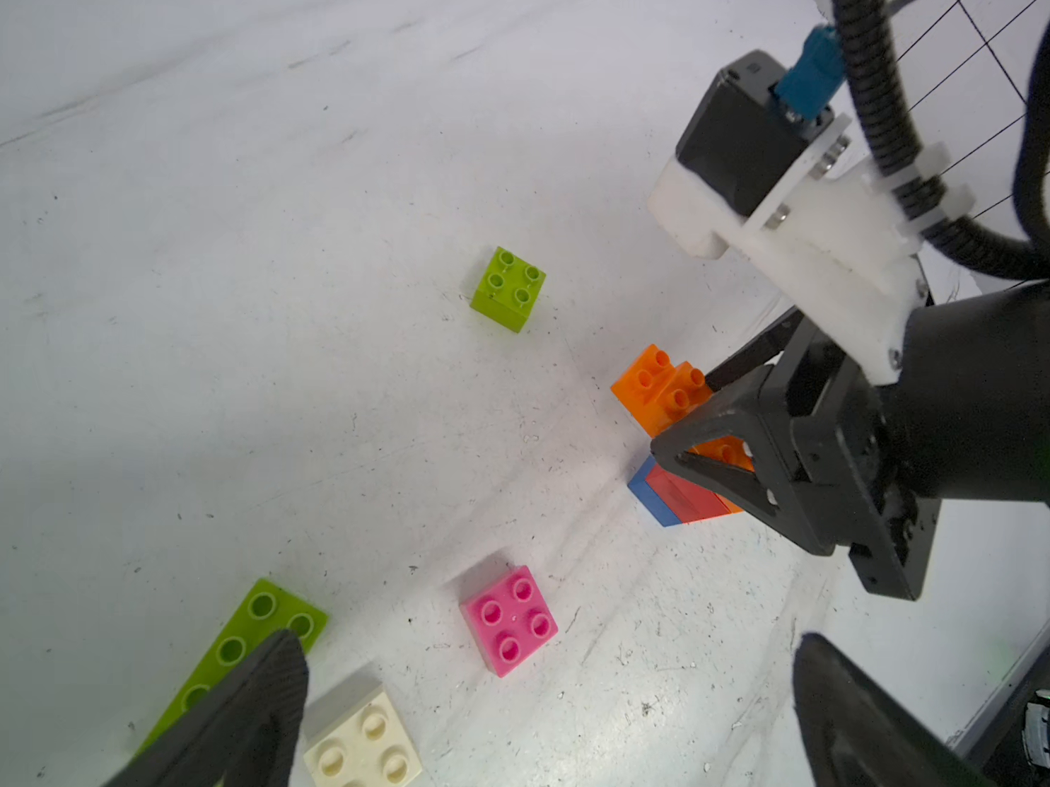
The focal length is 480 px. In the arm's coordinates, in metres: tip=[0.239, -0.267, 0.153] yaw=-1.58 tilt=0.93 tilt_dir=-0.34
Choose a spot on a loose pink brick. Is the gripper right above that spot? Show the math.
Loose pink brick: at (509, 620)
Spot straight below the gripper: (433, 622)
Gap right in the image ≈ 0.029 m
Gap up in the image ≈ 0.001 m
Image right, in the arm's axes = (cos(yaw), sin(yaw)) = (cos(-1.58), sin(-1.58)) = (-0.009, -1.000)
Image up, in the arm's axes = (-sin(yaw), cos(yaw)) = (1.000, -0.009)
Move = gap right * image right + gap up * image up = 0.029 * (-0.009, -1.000) + 0.001 * (1.000, -0.009) = (0.001, -0.029) m
Goal = tip + move = (0.239, -0.267) + (0.001, -0.029) = (0.240, -0.296) m
Length of the move = sqrt(0.001^2 + (-0.029)^2) = 0.029 m
Lined up (within 0.02 m)? 0.029 >= 0.02, so no
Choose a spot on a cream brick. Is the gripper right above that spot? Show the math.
Cream brick: at (360, 751)
Spot straight below the gripper: (433, 622)
Gap right in the image ≈ -0.026 m
Gap up in the image ≈ -0.038 m
Image right, in the arm's axes = (cos(yaw), sin(yaw)) = (cos(-1.58), sin(-1.58)) = (-0.009, -1.000)
Image up, in the arm's axes = (-sin(yaw), cos(yaw)) = (1.000, -0.009)
Move = gap right * image right + gap up * image up = -0.026 * (-0.009, -1.000) + (-0.038) * (1.000, -0.009) = (-0.038, 0.026) m
Goal = tip + move = (0.239, -0.267) + (-0.038, 0.026) = (0.201, -0.241) m
Length of the move = sqrt((-0.038)^2 + 0.026^2) = 0.046 m
Lined up (within 0.02 m)? 0.046 >= 0.02, so no
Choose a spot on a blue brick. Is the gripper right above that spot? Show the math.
Blue brick: at (645, 493)
Spot straight below the gripper: (433, 622)
Gap right in the image ≈ 0.106 m
Gap up in the image ≈ 0.059 m
Image right, in the arm's axes = (cos(yaw), sin(yaw)) = (cos(-1.58), sin(-1.58)) = (-0.009, -1.000)
Image up, in the arm's axes = (-sin(yaw), cos(yaw)) = (1.000, -0.009)
Move = gap right * image right + gap up * image up = 0.106 * (-0.009, -1.000) + 0.059 * (1.000, -0.009) = (0.058, -0.107) m
Goal = tip + move = (0.239, -0.267) + (0.058, -0.107) = (0.297, -0.374) m
Length of the move = sqrt(0.058^2 + (-0.107)^2) = 0.122 m
Lined up (within 0.02 m)? 0.122 >= 0.02, so no
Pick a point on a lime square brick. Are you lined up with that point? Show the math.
Lime square brick: at (506, 288)
Spot straight below the gripper: (433, 622)
Gap right in the image ≈ 0.022 m
Gap up in the image ≈ 0.155 m
Image right, in the arm's axes = (cos(yaw), sin(yaw)) = (cos(-1.58), sin(-1.58)) = (-0.009, -1.000)
Image up, in the arm's axes = (-sin(yaw), cos(yaw)) = (1.000, -0.009)
Move = gap right * image right + gap up * image up = 0.022 * (-0.009, -1.000) + 0.155 * (1.000, -0.009) = (0.155, -0.023) m
Goal = tip + move = (0.239, -0.267) + (0.155, -0.023) = (0.394, -0.290) m
Length of the move = sqrt(0.155^2 + (-0.023)^2) = 0.157 m
Lined up (within 0.02 m)? 0.157 >= 0.02, so no
